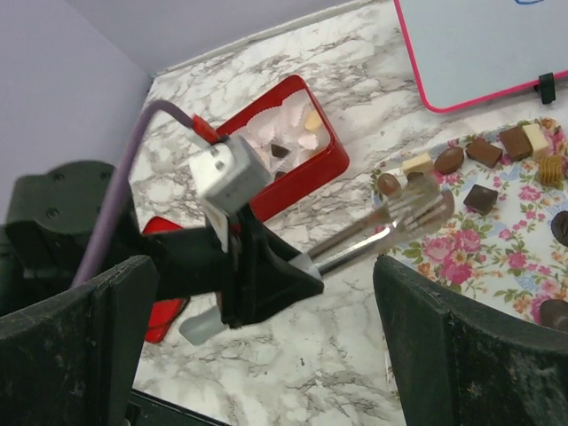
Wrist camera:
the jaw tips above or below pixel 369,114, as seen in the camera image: below
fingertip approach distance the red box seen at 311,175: 31.1 cm
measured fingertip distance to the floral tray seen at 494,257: 34.3 cm
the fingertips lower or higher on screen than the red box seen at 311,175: lower
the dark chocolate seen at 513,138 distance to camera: 42.7 cm
